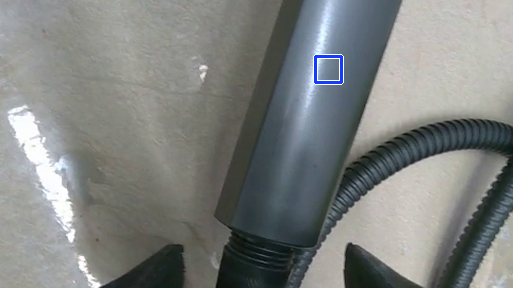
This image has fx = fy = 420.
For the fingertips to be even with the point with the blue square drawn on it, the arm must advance fourteen millimetres.
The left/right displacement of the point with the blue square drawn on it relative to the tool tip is seventeen millimetres right.
